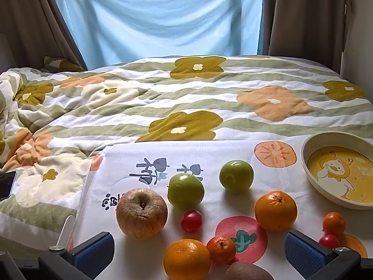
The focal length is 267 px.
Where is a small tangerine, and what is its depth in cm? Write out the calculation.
Location: (221, 249)
Opposite edges: (209, 251), (235, 248)
Span in the image = √((235 − 209)² + (251 − 248)²) = 26 px
Real span ≈ 3.4 cm
Depth = focal length × real span / span in the image = 267 × 3.4 / 26 = 34.9 cm
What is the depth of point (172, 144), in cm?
52.8
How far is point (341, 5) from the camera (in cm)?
115.4
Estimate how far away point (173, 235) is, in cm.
37.0
